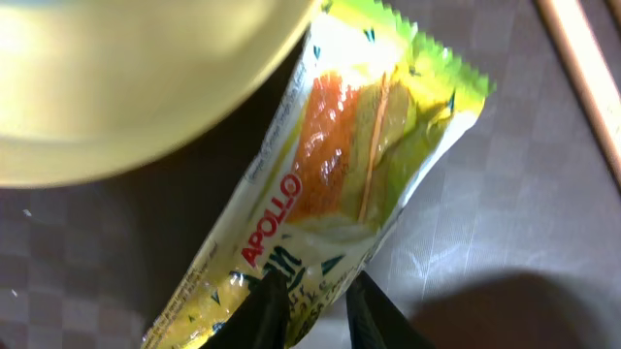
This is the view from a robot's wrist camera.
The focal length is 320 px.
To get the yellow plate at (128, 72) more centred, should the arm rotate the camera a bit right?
No.

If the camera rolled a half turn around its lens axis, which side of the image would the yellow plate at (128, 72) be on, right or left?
Right.

